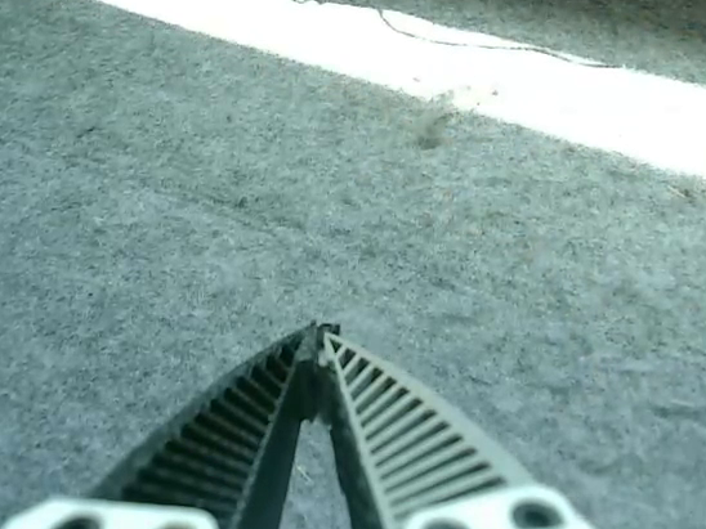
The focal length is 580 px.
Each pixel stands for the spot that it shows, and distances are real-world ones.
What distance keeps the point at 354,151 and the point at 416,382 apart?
18.4 centimetres

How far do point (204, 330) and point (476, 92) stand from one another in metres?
0.182

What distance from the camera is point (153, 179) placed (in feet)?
0.858

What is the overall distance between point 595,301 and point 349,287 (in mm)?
98

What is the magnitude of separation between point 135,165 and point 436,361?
0.530 ft

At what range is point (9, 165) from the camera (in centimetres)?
26.5

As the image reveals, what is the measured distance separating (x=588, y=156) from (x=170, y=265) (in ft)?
0.644

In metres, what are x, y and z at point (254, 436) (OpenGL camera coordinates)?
(-0.016, -0.027, -0.093)

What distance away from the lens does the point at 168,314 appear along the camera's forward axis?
0.226 m

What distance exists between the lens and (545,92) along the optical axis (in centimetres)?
29.9

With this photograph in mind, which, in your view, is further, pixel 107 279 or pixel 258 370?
pixel 107 279

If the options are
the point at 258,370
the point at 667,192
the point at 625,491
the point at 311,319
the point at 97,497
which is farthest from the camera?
the point at 667,192

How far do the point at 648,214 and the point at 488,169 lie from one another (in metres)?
0.071

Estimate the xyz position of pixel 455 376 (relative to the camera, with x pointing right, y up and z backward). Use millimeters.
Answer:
(37, -41, -214)

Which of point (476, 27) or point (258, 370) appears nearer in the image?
point (258, 370)

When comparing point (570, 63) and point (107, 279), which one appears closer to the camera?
point (107, 279)

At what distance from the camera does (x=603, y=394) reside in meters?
0.212

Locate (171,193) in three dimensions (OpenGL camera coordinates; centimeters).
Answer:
(-8.0, 3.2, -25.7)

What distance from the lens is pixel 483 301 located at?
0.758 feet

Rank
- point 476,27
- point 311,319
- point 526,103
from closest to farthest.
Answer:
point 311,319
point 526,103
point 476,27

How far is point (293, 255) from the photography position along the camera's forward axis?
241mm

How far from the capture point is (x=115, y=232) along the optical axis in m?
0.246

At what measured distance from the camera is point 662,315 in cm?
22.9
